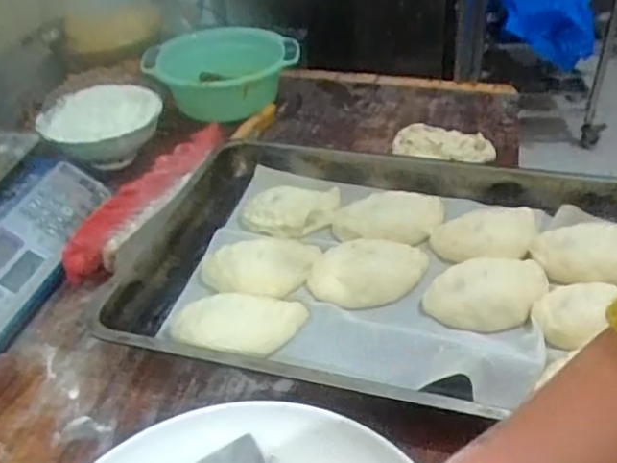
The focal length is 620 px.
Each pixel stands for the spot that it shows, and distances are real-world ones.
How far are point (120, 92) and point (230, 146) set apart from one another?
7.73 inches

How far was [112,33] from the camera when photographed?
1026mm

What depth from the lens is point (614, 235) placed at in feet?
2.338

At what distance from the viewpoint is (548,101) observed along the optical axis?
2.043 meters

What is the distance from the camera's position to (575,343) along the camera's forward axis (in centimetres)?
61.0

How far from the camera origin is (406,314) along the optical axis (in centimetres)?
64.8

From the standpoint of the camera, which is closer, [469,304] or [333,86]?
[469,304]

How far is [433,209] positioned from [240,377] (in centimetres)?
30.5

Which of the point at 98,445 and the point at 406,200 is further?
the point at 406,200

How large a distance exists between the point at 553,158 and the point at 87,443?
6.466 ft

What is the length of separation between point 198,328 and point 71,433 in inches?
5.75

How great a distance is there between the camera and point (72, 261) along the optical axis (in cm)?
71.3

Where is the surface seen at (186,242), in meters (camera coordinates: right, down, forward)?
(-0.147, 0.013, 0.758)

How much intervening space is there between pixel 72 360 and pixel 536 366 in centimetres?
46.0

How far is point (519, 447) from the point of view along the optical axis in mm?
292

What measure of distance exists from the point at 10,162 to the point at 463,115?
0.636m

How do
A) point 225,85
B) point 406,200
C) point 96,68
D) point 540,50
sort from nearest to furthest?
point 406,200 → point 225,85 → point 96,68 → point 540,50

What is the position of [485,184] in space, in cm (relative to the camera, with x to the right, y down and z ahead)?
(22.7, -6.0, 79.5)

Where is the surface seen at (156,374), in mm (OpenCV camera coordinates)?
(-151, 142, 628)

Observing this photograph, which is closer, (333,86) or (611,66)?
(333,86)

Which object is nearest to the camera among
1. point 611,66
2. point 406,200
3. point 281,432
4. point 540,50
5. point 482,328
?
point 281,432

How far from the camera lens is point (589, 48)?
2.220 m

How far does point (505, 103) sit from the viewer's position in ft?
3.319
